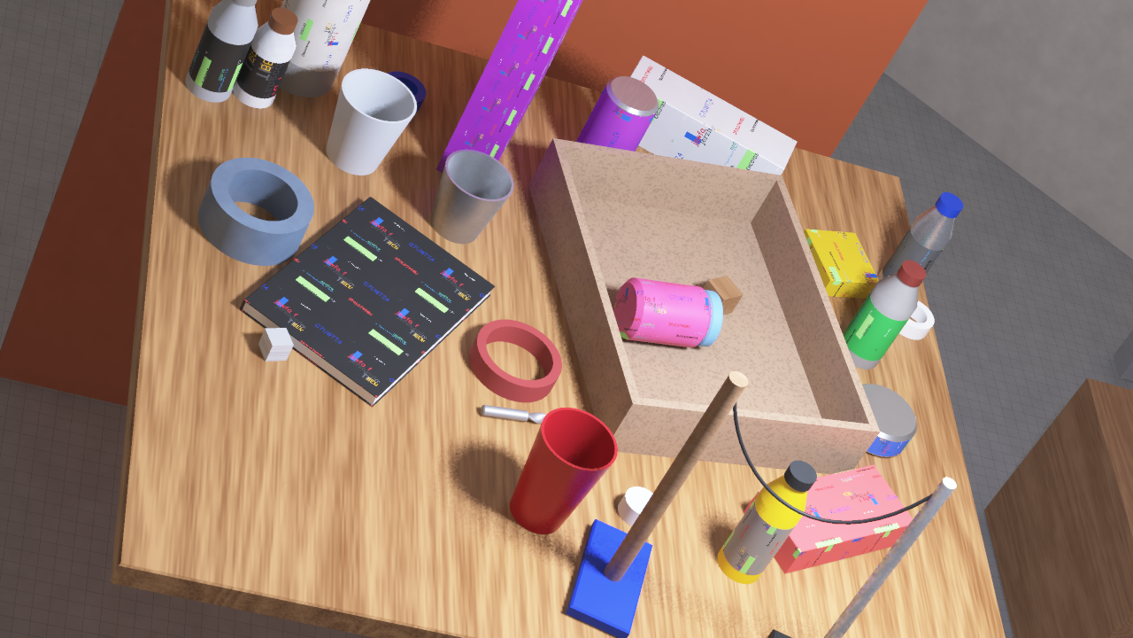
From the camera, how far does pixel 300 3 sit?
272.9 centimetres

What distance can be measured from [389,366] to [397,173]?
324mm

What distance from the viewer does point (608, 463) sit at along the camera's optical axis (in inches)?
94.84

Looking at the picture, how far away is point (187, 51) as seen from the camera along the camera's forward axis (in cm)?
277.8

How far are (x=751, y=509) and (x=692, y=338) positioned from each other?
0.286 meters

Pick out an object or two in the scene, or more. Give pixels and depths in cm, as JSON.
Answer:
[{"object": "box", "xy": [843, 503], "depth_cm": 262.4}, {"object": "book", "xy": [368, 299], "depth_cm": 258.8}]

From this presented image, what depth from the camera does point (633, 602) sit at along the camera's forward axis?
2.435m

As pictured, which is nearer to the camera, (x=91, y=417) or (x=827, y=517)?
(x=827, y=517)

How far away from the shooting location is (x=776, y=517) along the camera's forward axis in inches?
97.19

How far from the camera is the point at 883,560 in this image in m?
2.362

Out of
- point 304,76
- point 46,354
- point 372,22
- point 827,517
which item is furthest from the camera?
point 46,354

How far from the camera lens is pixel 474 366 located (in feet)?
8.511

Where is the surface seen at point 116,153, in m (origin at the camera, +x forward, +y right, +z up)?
(3.341, -0.607, 0.223)

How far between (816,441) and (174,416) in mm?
702

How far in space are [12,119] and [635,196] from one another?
150.5 centimetres

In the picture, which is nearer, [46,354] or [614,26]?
[614,26]

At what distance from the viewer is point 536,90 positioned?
9.675 feet

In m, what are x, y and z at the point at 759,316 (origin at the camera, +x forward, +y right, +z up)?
(2.847, 0.221, 0.003)
